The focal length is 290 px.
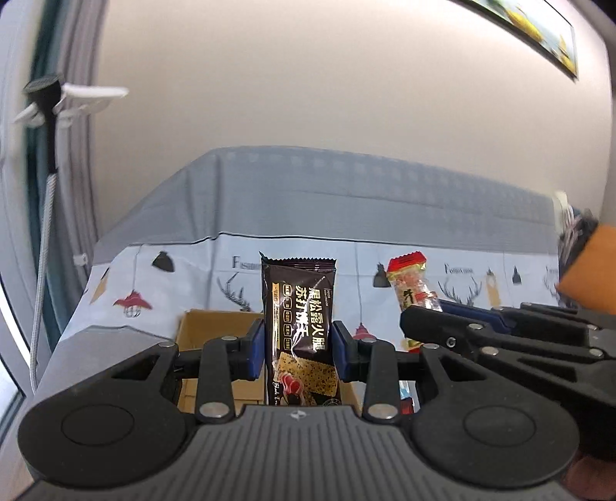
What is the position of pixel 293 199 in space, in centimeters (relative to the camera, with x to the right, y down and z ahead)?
(-2.4, -15.1, 73.4)

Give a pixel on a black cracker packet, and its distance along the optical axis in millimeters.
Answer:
(299, 328), 145 millimeters

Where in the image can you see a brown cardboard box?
(216,328)

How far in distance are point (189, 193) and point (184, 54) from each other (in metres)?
0.497

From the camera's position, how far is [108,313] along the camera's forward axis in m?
0.415

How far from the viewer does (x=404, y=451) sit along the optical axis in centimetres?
4.6

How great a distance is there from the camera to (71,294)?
0.698 meters

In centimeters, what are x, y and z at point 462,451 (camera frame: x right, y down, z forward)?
(3.3, 4.0, 4.2)

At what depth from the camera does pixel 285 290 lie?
0.502ft

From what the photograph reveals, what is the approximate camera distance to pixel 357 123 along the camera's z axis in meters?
0.852

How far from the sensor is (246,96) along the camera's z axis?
2.591ft

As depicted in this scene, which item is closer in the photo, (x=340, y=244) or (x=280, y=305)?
(x=280, y=305)

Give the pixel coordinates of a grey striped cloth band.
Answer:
(346, 200)

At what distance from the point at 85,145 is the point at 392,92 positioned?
3.508ft

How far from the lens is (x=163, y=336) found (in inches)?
17.63

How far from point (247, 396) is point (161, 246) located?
417 mm

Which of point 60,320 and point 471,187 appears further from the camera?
point 471,187

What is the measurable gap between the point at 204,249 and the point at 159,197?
8.29 inches

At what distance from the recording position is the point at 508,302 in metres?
0.809
